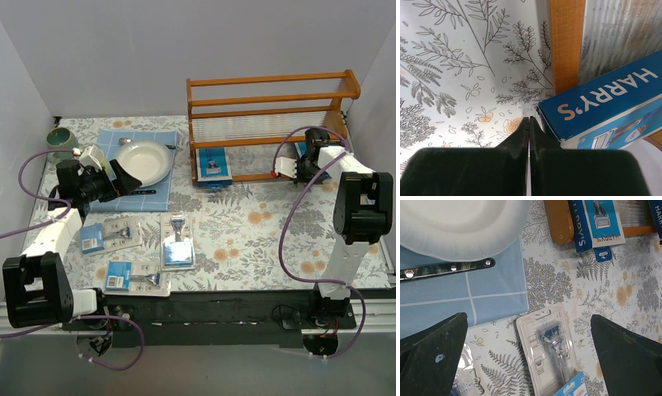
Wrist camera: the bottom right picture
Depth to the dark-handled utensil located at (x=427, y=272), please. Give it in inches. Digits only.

8.7

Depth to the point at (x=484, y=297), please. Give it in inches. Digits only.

10.5

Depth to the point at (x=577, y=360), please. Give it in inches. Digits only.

15.0

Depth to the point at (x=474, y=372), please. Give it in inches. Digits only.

10.2

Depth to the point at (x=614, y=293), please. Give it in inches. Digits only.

18.6

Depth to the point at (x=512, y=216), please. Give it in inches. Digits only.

10.3

